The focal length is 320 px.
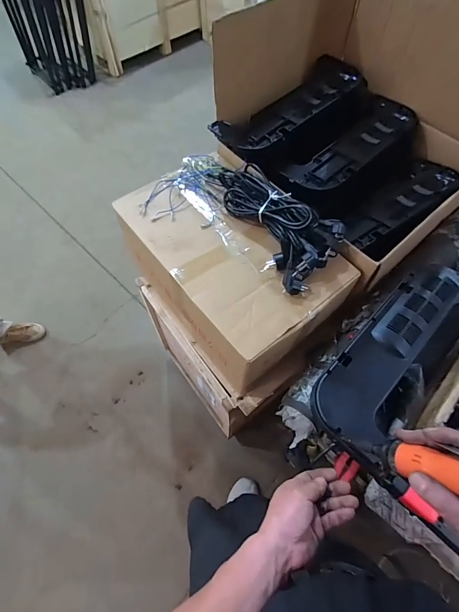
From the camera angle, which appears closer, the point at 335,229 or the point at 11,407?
the point at 335,229

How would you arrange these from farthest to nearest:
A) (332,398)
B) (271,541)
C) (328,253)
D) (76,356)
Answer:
(76,356) > (328,253) > (332,398) > (271,541)

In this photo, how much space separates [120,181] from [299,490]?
2.040m

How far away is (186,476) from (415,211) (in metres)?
1.274

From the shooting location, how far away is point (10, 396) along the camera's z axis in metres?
1.521

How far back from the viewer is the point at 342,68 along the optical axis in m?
0.944

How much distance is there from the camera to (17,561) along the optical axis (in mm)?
1273

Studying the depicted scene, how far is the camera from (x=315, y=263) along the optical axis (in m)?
0.686

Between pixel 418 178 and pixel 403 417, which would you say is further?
pixel 418 178

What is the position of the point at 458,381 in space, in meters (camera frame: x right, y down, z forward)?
(0.498, 0.164, 0.694)

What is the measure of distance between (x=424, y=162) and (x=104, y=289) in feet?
5.147

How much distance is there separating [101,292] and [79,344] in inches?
12.03

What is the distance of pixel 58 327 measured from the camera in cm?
169.0

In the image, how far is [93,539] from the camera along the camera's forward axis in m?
1.356

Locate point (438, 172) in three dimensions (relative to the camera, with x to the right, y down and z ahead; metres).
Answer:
(0.627, -0.400, 0.958)

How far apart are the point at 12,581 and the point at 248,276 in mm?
1542

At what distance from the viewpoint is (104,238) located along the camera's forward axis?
2029mm

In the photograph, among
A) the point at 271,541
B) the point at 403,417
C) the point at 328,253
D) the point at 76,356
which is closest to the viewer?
the point at 271,541

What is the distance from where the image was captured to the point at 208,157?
2.924 feet

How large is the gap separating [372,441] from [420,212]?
0.606 meters

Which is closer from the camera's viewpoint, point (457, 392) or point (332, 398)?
point (332, 398)

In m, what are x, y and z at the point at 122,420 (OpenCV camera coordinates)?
(-0.503, 0.537, 1.502)

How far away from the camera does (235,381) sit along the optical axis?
78.4cm
